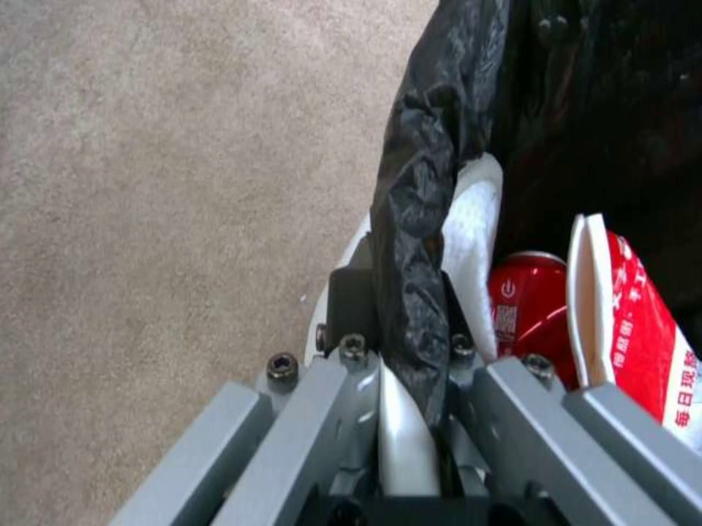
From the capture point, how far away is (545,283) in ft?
0.589

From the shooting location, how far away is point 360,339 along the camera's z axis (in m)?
0.092

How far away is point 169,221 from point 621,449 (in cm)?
40.1

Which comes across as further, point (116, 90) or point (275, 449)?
point (116, 90)

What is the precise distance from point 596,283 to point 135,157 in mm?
423

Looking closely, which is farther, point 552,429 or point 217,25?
point 217,25

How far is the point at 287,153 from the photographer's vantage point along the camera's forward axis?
46.6 cm

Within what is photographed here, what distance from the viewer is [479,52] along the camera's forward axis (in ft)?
0.363

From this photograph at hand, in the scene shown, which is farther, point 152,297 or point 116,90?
point 116,90

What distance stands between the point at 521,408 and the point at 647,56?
0.157 m

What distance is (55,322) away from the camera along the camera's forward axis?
31.4 cm

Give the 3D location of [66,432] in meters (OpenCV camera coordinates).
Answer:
(-0.235, 0.107, 0.294)

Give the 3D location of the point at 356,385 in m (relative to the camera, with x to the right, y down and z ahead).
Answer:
(0.001, 0.022, 0.085)

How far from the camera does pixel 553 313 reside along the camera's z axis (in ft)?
0.574

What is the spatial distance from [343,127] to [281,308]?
230 mm

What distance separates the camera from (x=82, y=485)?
287 millimetres

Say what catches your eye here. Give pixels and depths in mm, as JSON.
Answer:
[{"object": "red can", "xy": [530, 307], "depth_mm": 181}]

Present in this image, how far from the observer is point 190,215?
0.391m
